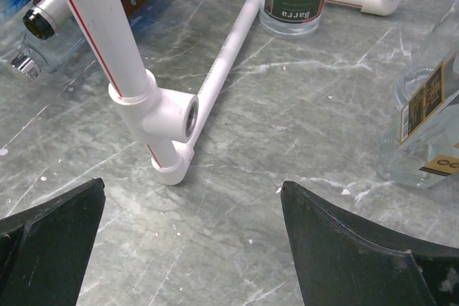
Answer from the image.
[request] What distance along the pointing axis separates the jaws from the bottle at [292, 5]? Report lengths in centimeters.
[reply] 33.1
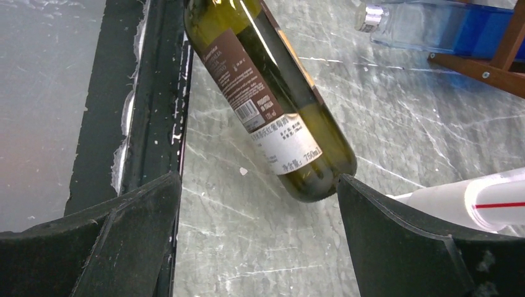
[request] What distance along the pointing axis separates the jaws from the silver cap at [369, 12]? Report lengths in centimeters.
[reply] 25.9
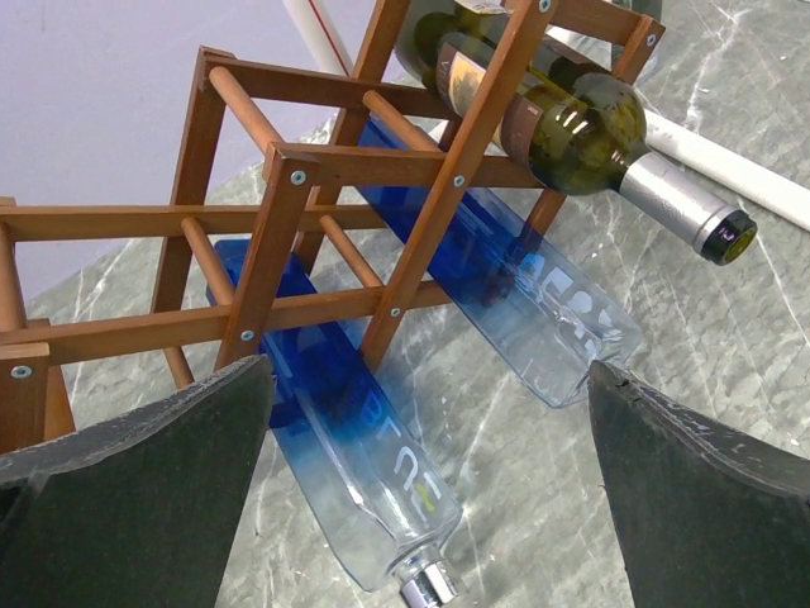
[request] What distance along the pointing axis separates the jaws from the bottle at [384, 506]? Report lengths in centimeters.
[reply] 2.6
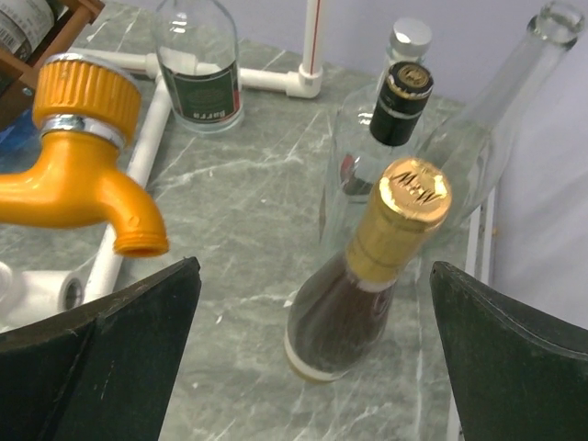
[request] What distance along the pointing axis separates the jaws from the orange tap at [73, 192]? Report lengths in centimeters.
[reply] 2.2
